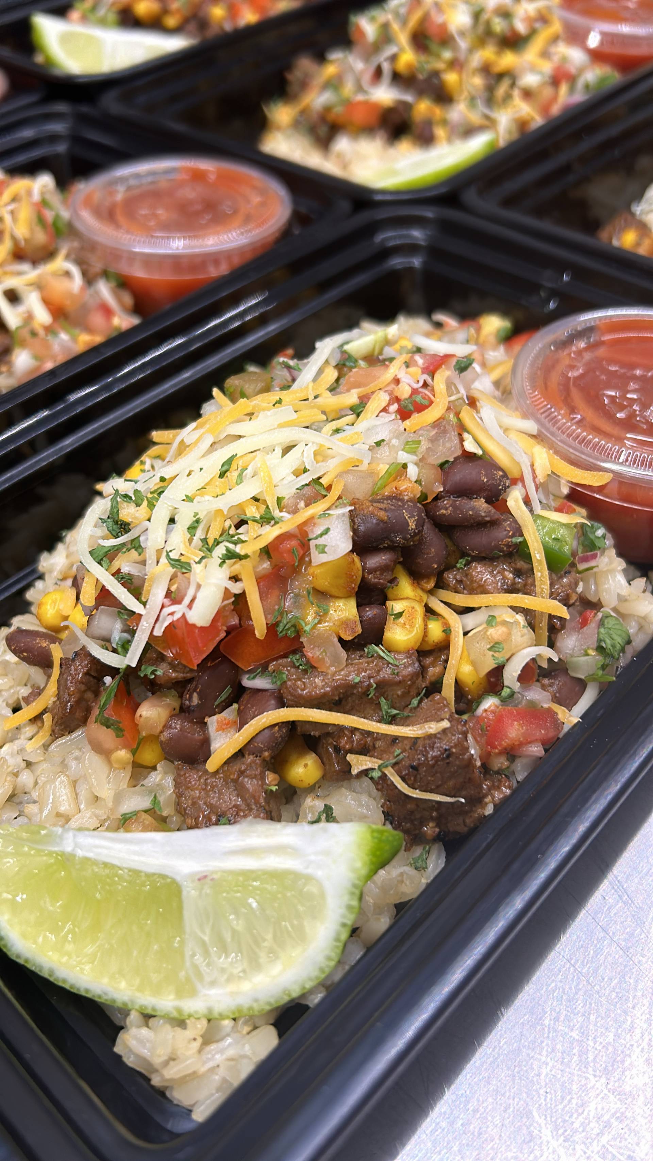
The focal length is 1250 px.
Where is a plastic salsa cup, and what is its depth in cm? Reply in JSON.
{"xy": [178, 222], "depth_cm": 37.1}
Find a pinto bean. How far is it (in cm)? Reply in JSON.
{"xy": [386, 523], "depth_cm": 22.8}
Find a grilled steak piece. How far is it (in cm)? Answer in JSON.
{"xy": [422, 774], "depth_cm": 22.0}
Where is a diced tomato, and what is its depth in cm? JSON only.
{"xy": [514, 729], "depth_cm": 23.2}
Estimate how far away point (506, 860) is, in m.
0.21
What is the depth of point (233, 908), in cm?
20.6
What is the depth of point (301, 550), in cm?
23.0
